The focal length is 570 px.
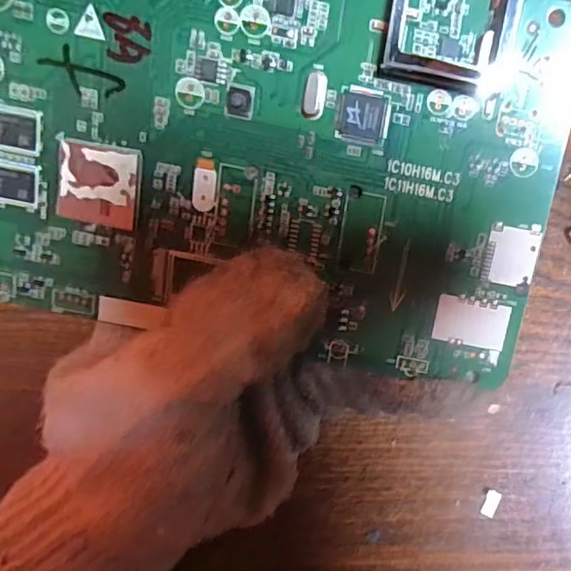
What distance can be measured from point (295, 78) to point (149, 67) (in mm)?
35

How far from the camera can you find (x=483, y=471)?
0.218 metres

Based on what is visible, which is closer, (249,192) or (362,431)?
(249,192)

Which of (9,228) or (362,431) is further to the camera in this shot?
(362,431)

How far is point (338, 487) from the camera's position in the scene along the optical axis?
0.239 metres

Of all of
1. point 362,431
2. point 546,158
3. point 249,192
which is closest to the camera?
point 546,158

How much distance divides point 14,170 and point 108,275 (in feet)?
0.107

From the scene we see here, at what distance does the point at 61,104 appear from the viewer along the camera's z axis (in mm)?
158

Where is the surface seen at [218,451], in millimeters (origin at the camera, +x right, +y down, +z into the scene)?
(-16, 48, 167)

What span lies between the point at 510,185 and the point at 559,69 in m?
0.029

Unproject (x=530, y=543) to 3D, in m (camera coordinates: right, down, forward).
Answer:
(0.100, 0.106, 0.208)

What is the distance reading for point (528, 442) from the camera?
0.702ft

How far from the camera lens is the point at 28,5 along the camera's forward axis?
0.513ft

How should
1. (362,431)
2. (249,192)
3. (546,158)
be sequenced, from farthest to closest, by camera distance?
(362,431) → (249,192) → (546,158)

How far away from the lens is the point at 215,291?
0.142 m

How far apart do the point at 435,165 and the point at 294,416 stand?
0.089m

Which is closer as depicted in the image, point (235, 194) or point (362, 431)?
point (235, 194)

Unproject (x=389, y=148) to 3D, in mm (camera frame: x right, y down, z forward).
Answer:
(28, -33, 141)

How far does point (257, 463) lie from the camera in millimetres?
184

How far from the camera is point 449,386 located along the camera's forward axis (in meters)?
0.143

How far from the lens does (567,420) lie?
210 mm

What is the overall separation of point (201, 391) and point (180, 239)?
4.1 cm

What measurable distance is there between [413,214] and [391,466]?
0.132 meters
